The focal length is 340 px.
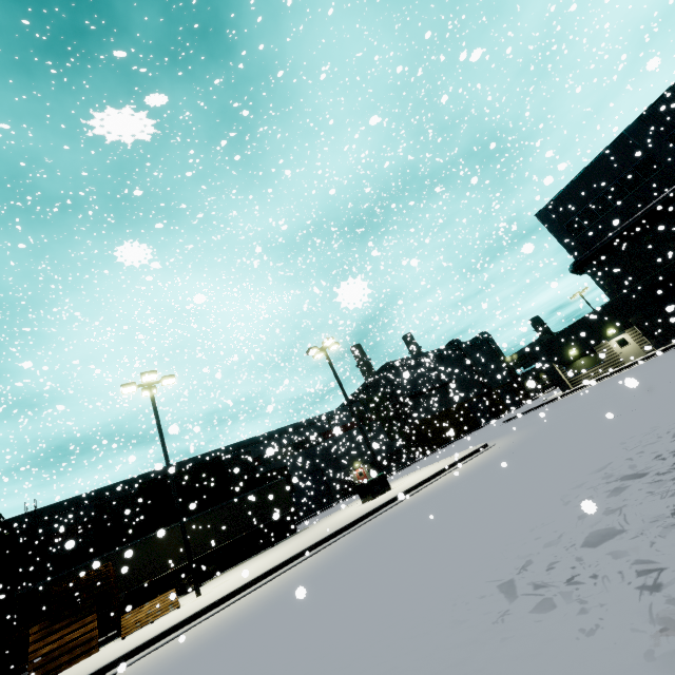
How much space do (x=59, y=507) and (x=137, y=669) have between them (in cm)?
3206

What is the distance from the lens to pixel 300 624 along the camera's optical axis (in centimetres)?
541

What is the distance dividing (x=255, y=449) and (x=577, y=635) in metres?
42.2

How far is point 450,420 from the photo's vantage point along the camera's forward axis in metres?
57.6

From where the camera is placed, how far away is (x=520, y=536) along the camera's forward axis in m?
4.59

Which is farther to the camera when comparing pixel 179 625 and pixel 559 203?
pixel 559 203

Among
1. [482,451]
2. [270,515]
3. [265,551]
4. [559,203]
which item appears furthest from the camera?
[559,203]

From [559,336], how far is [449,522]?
31.0 m

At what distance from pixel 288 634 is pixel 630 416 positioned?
373 inches

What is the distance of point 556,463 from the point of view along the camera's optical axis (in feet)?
25.1

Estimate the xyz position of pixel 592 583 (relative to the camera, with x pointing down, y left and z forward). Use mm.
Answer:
(2088, -2159, 2861)

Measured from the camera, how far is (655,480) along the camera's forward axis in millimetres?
4254

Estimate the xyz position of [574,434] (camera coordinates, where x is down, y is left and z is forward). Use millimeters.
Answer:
(2904, -7125, 10156)

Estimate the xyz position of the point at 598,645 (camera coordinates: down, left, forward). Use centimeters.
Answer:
(201, -170, 220)

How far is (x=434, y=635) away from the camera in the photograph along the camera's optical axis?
325cm

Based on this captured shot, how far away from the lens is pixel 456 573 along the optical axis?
4418mm

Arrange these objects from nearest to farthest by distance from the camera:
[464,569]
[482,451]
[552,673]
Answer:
[552,673], [464,569], [482,451]

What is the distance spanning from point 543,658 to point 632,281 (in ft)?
110

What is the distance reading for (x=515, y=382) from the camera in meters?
69.6

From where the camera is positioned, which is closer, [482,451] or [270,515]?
[482,451]

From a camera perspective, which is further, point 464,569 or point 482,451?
point 482,451

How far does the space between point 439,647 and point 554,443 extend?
9.19m

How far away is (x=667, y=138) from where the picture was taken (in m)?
24.1
